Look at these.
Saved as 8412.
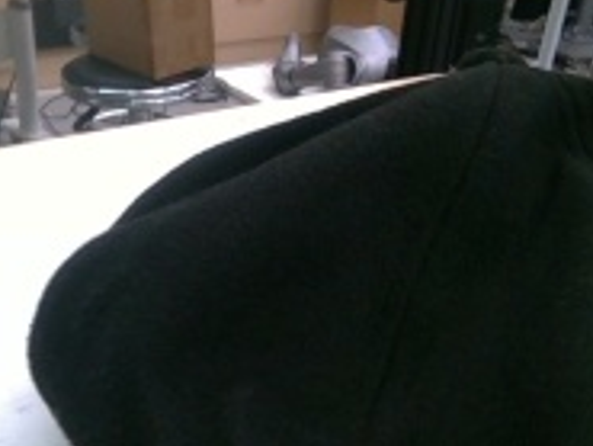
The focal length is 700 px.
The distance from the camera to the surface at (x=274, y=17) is 3.11m.
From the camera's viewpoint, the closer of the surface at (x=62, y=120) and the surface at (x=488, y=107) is the surface at (x=488, y=107).
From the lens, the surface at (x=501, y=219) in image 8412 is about 0.17m away.
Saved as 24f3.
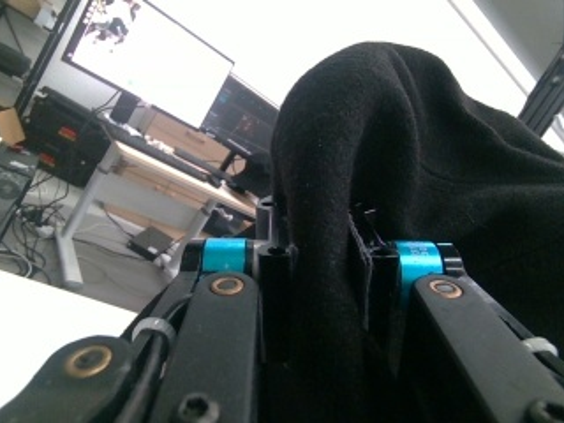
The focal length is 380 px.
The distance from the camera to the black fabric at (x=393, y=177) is 0.11m.
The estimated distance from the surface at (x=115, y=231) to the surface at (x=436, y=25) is 3.31m.
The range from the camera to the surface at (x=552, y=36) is 3.35m.
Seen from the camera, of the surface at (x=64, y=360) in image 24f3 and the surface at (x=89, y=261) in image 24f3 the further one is the surface at (x=89, y=261) in image 24f3.
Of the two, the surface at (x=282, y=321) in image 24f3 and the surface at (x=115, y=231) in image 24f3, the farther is the surface at (x=115, y=231) in image 24f3.
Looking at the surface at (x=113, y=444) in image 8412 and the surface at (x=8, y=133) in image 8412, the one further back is the surface at (x=8, y=133) in image 8412.
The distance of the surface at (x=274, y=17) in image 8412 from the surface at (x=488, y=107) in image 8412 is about 3.06m.
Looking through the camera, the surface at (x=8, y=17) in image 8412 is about 1.83m away.
